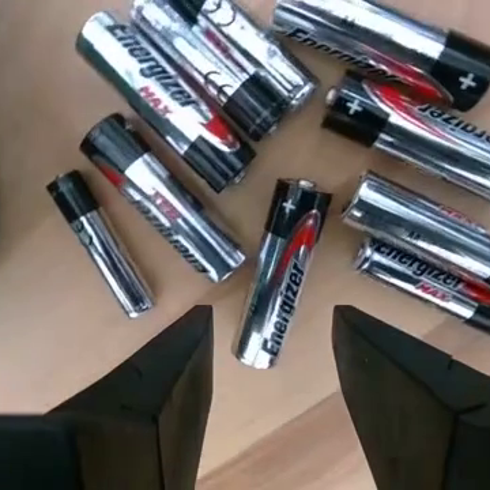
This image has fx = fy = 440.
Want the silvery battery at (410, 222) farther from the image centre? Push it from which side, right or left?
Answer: left
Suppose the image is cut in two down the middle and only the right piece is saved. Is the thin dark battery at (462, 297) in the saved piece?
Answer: yes
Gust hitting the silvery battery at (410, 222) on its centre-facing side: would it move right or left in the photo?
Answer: right
